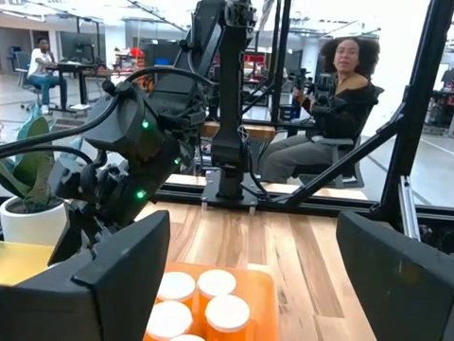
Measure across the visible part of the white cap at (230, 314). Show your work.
Real size ≈ 4.5 cm
Edges: (205, 314), (249, 314)
Size in pixels = 249 − 205 = 44 px
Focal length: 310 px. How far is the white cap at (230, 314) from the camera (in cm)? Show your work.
Distance from the camera = focal length × real size / size in pixels = 310 × 4.5 / 44 = 31.7 cm
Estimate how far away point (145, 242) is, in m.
0.082
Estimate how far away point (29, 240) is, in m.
0.473
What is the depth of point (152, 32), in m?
4.696
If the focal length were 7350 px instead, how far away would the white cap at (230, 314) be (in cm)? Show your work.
Distance from the camera = focal length × real size / size in pixels = 7350 × 4.5 / 44 = 751.7 cm
